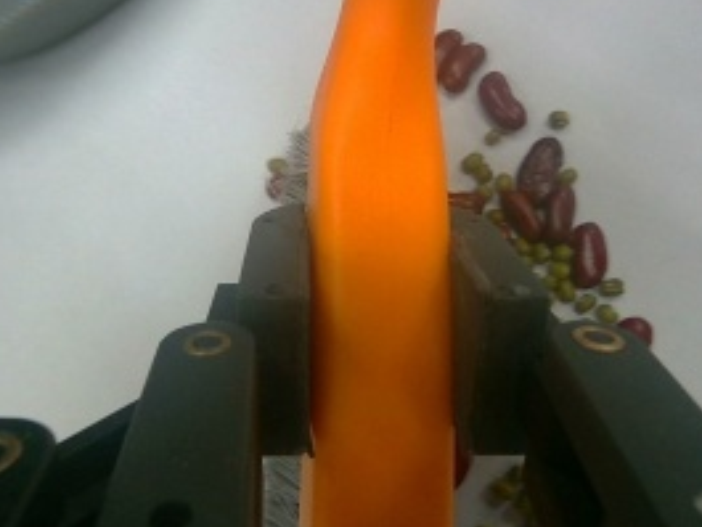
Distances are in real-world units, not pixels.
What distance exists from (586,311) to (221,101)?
122 mm

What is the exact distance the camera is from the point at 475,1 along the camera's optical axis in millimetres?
163

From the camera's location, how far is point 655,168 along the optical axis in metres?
0.14

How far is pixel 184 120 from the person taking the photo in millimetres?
182

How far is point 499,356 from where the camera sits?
3.06 inches

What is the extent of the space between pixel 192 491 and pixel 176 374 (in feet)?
0.06

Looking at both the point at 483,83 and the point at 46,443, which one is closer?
the point at 46,443

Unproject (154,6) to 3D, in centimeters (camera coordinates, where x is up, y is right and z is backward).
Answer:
(9.0, -6.9, -19.7)

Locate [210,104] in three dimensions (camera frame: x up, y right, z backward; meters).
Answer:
(0.051, -0.045, -0.181)

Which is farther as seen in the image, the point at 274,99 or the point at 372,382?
the point at 274,99

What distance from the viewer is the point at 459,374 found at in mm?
85

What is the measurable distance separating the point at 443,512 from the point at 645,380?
37mm

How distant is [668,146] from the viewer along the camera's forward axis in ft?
0.46

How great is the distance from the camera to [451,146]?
0.15 metres

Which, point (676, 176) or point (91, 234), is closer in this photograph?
point (676, 176)

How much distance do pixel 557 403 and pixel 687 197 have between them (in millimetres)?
91

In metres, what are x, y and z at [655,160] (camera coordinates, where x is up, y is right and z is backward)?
(0.025, 0.073, -0.140)

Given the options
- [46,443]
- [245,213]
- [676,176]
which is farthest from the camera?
[245,213]

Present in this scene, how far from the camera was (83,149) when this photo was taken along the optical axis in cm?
19.2

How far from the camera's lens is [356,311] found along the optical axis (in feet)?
0.28

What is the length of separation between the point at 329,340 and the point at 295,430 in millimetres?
14

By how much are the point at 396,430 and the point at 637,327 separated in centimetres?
7.4

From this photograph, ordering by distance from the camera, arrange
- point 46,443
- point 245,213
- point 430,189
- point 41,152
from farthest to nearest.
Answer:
1. point 41,152
2. point 245,213
3. point 430,189
4. point 46,443
